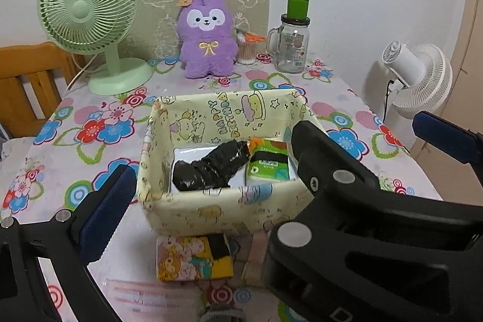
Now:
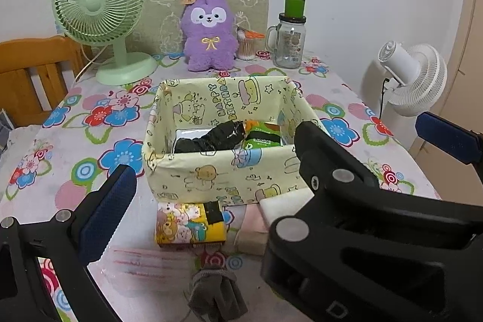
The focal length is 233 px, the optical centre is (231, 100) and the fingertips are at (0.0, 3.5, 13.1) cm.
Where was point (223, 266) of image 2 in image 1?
[231, 301]
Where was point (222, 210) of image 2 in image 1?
[227, 242]
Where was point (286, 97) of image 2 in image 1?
[294, 113]
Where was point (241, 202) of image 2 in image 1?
[247, 232]
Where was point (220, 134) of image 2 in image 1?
[223, 156]
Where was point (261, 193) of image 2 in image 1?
[269, 224]
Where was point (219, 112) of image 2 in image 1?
[220, 129]
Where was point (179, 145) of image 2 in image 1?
[177, 172]
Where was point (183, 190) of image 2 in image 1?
[185, 226]
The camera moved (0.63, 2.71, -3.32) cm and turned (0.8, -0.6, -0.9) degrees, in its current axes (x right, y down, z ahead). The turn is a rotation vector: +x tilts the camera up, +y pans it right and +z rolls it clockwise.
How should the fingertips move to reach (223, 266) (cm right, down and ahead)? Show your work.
In image 1: (231, 301)
Lens distortion: too large to triangulate
Estimated depth ≈ 19.6 cm
Right of the camera ≈ -0.8 cm
Down from the camera ≈ 17.2 cm
From the fingertips = (right, down, depth) - fingertips = (-0.8, 17.2, 19.6) - (0.0, 3.5, 13.1) = (-0.8, 13.7, 6.5) cm
Between the fingers? no
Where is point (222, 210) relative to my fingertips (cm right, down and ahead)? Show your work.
In image 1: (227, 242)
Lens distortion: too large to triangulate
Estimated depth ≈ 23.7 cm
Right of the camera ≈ -1.0 cm
Down from the camera ≈ 12.2 cm
From the fingertips = (right, down, depth) - fingertips = (-1.0, 12.2, 23.7) - (0.0, 3.5, 13.1) = (-1.0, 8.7, 10.6) cm
Between the fingers? no
